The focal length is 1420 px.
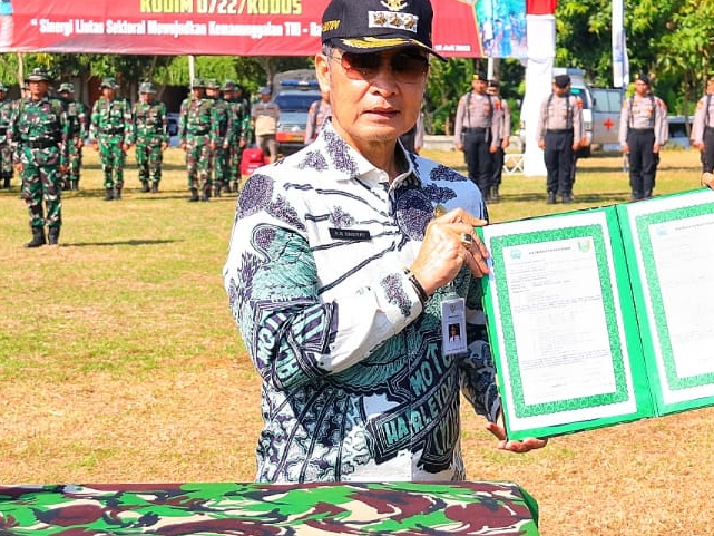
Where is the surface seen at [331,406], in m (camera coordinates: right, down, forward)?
(-0.05, 0.28, 2.86)

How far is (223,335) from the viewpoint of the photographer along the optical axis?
10.4 meters

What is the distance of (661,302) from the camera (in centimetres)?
293

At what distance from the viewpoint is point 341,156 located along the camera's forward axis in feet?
9.58

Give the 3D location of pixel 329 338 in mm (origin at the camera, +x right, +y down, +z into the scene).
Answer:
(-53, 134, 2709)

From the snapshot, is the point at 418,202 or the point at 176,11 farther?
the point at 176,11

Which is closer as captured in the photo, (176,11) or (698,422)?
(698,422)

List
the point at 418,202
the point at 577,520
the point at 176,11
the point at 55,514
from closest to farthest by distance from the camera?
the point at 55,514 → the point at 418,202 → the point at 577,520 → the point at 176,11

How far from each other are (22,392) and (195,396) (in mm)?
1044

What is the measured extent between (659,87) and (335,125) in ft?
124

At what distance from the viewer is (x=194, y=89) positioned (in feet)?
75.8

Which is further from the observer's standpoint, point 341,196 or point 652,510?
point 652,510

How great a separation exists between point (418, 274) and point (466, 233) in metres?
0.13

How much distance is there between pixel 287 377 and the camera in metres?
2.75

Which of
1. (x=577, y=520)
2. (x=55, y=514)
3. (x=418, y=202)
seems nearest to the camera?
(x=55, y=514)

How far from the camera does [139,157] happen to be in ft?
77.5

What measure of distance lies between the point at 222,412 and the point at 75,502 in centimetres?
540

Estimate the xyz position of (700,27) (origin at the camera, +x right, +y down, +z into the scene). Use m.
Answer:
(7.83, -5.49, 32.00)

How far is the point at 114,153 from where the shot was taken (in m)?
22.0

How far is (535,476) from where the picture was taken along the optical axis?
21.9ft

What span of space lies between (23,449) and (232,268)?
4.63 m

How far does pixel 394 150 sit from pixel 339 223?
0.26 meters

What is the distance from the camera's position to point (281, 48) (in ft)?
68.6
